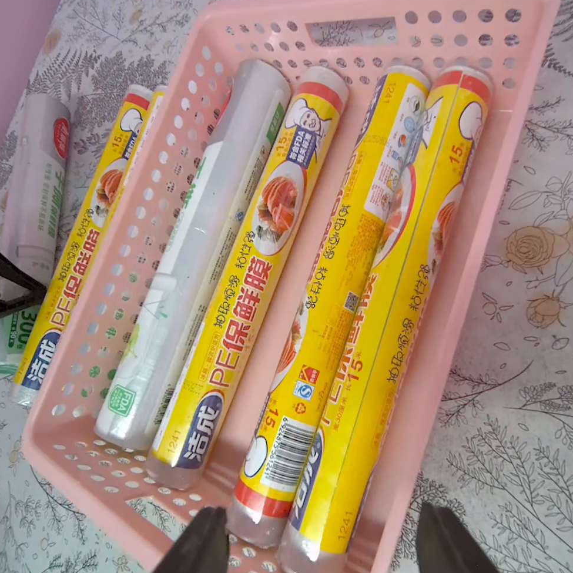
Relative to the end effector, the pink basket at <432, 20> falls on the right.
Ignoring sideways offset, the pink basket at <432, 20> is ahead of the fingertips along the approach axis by 22.9 cm.
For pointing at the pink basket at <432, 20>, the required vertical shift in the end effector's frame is up.
